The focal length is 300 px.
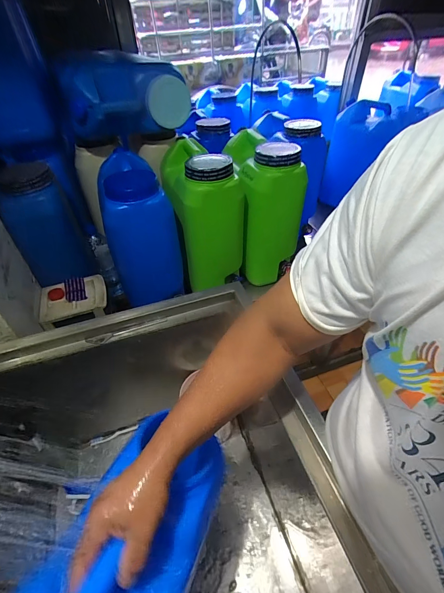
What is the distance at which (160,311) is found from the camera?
2.114ft

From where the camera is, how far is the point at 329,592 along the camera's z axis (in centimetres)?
62.9

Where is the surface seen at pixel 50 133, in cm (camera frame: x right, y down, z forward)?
(-51.5, -48.9, 89.0)

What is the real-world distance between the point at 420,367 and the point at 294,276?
143mm

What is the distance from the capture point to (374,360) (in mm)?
285

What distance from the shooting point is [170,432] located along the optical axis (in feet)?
1.15

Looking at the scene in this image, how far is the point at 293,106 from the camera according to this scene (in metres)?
1.61

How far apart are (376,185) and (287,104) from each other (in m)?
1.65

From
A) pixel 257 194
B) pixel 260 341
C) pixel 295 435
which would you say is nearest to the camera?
pixel 260 341

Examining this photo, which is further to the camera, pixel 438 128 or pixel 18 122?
pixel 18 122

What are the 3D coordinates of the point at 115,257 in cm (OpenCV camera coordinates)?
(-28.4, -10.3, 78.9)

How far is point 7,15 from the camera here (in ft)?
2.37

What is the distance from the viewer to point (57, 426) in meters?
0.89

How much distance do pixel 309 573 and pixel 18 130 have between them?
53.29 inches

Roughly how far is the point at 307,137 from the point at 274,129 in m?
0.24

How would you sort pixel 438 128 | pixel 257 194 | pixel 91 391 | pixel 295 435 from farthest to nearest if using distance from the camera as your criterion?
pixel 91 391 → pixel 257 194 → pixel 295 435 → pixel 438 128

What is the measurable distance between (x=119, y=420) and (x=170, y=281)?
48.1cm

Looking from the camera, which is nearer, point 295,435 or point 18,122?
point 295,435

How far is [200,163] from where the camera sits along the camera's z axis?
73.2 cm

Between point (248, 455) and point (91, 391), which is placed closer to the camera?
point (248, 455)

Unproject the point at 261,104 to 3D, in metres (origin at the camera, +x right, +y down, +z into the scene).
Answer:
(0.212, -1.022, 1.584)

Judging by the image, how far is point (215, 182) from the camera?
0.74 m

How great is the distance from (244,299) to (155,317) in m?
0.21
